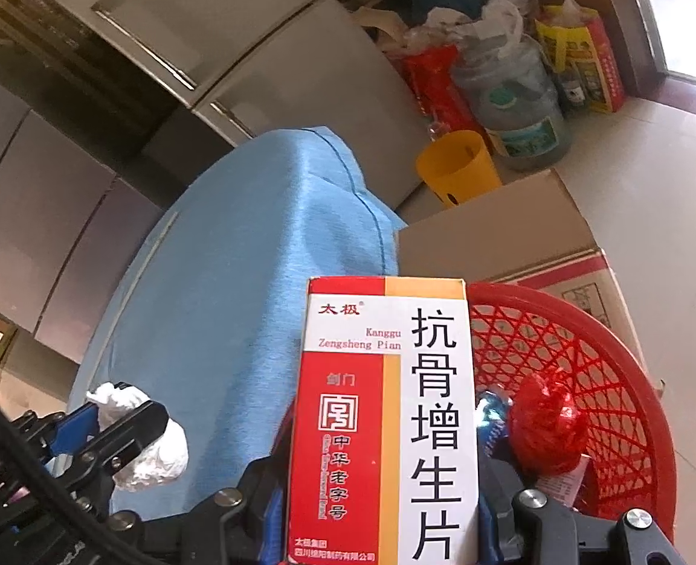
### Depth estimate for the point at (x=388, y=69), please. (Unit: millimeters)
approximately 993 mm

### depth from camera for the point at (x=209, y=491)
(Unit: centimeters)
approximately 19.3 cm

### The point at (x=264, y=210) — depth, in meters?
approximately 0.356 m

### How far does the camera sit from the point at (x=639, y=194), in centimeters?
approximately 70.5 cm

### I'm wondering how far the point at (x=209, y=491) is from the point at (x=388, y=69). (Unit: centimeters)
approximately 113.7 cm

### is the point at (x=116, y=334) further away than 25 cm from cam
yep

